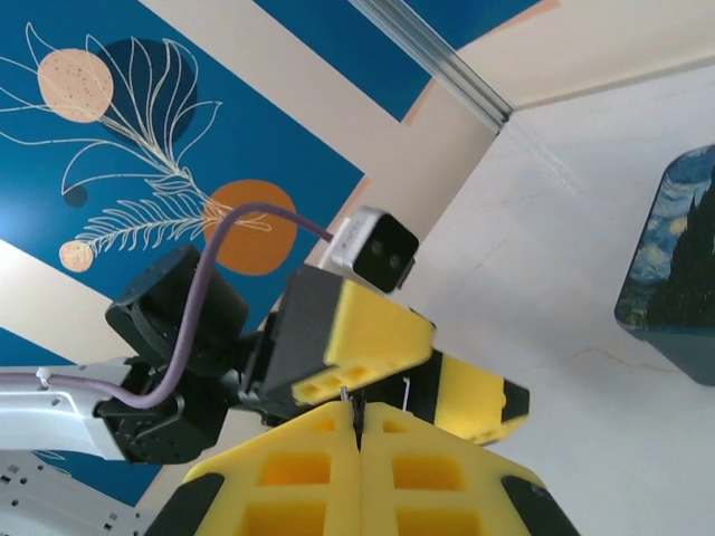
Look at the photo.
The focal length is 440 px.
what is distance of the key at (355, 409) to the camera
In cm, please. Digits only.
8.5
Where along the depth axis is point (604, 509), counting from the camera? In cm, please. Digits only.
26.9
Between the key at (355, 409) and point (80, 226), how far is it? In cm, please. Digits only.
73.2
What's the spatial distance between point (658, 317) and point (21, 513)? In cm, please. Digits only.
53.1
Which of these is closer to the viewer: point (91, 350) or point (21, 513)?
point (21, 513)
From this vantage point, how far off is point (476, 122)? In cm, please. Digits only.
79.3
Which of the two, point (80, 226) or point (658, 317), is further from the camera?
point (80, 226)
